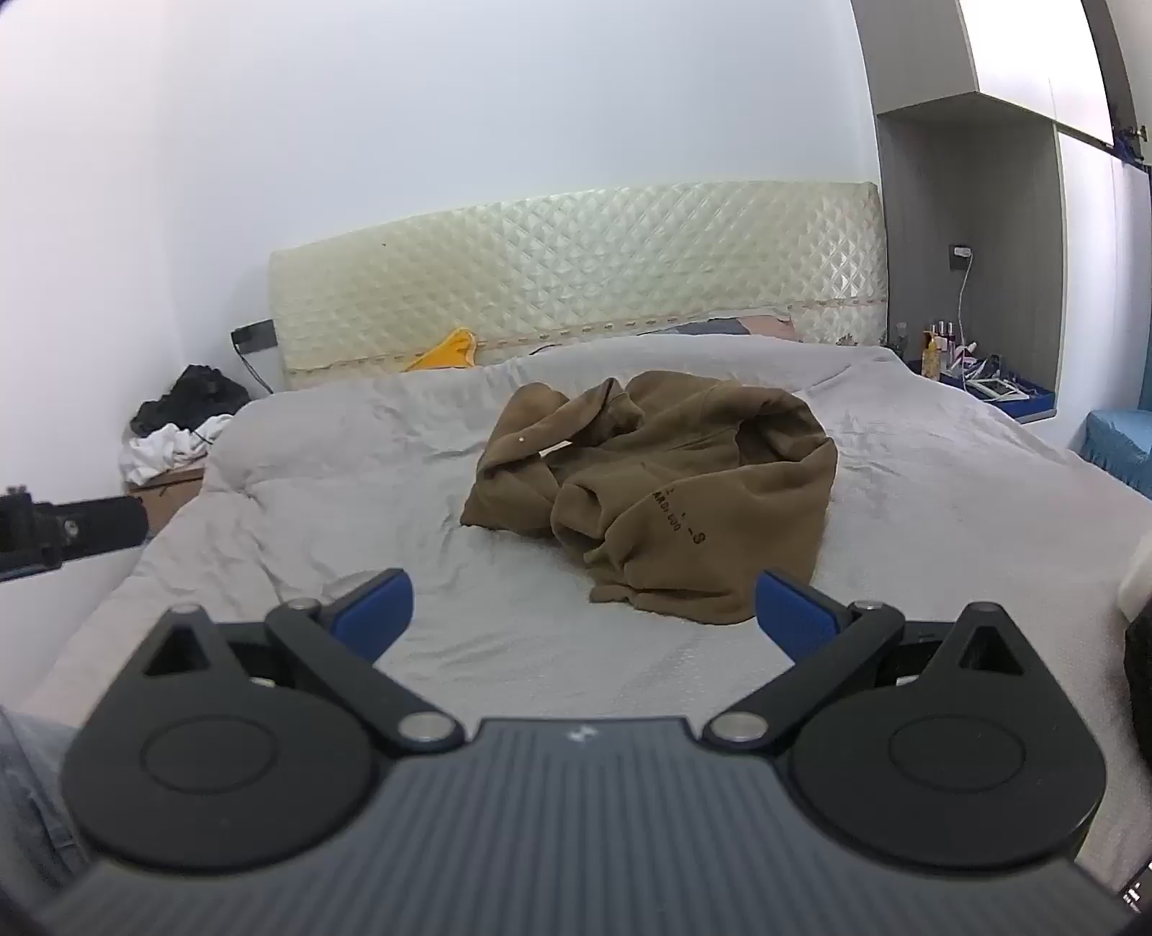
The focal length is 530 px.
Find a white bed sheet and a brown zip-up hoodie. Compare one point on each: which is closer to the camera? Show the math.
White bed sheet: at (330, 485), depth ≈ 94.4 cm
Brown zip-up hoodie: at (682, 485), depth ≈ 58.2 cm
Comparison: 58.2 < 94.4
Closer to the camera: brown zip-up hoodie
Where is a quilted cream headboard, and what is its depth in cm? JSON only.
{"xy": [530, 274], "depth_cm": 135.7}
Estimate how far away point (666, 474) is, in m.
0.685
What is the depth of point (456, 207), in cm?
134.9
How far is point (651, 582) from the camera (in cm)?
58.5
